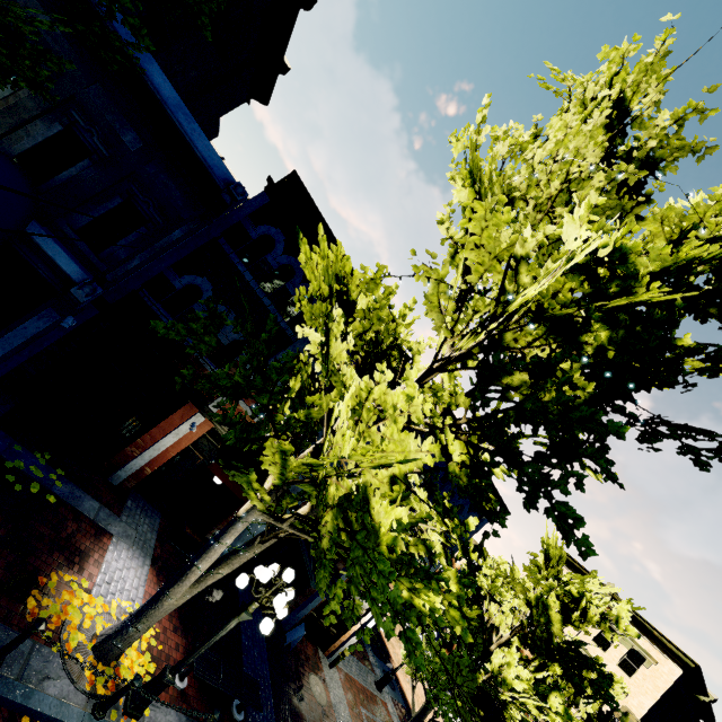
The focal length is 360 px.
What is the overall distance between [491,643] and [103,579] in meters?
13.5

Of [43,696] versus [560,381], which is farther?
[43,696]

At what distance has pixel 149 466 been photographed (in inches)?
428

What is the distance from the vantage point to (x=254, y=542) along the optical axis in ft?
25.4

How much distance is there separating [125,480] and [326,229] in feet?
31.2

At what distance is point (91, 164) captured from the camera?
7.86 metres

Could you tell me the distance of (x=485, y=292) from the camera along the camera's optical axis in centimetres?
765

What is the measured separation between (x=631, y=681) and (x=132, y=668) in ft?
108

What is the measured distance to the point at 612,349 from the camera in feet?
18.6

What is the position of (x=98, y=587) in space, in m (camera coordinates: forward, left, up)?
(7.80, 5.66, -4.89)

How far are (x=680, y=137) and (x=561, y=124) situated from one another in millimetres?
1987

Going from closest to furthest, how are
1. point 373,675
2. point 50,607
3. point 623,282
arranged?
point 623,282, point 50,607, point 373,675

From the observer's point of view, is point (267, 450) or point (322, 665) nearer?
point (267, 450)

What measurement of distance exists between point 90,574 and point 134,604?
125 cm

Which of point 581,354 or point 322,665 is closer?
point 581,354

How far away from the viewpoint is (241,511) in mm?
7141

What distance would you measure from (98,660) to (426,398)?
8.23m

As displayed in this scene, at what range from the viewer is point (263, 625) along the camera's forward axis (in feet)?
21.4

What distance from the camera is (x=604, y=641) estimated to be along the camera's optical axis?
27078 millimetres

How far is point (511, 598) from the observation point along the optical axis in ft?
41.3

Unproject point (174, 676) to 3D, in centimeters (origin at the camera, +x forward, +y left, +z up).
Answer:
(685, 354, -598)

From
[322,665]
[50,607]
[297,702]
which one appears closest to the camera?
[50,607]

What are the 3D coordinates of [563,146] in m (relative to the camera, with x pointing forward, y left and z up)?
(7.04, -3.95, 4.19)
